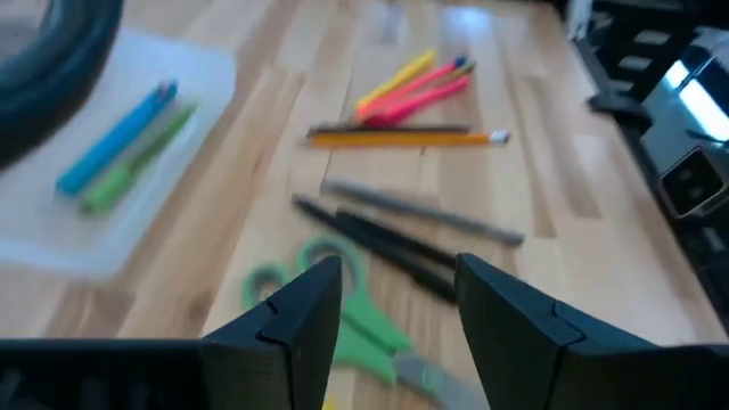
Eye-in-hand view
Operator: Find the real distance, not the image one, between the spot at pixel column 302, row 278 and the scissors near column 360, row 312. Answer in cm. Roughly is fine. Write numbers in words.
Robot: thirteen centimetres
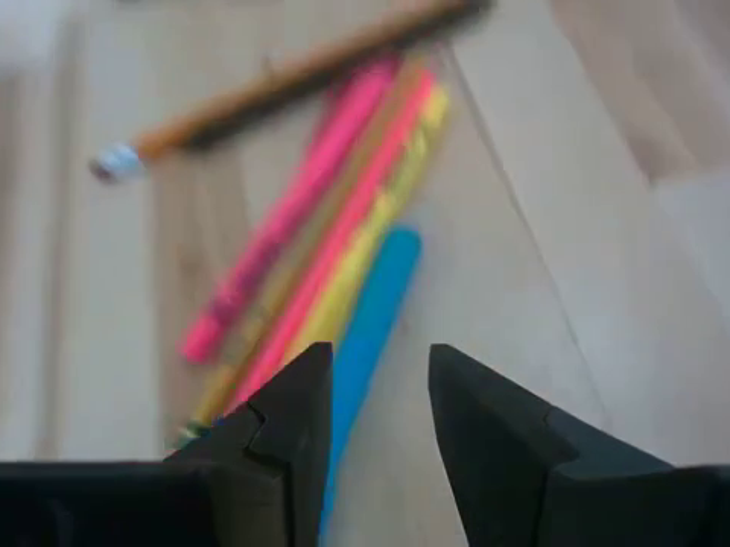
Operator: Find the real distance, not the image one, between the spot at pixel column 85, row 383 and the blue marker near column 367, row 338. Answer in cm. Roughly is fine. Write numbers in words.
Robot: ten centimetres
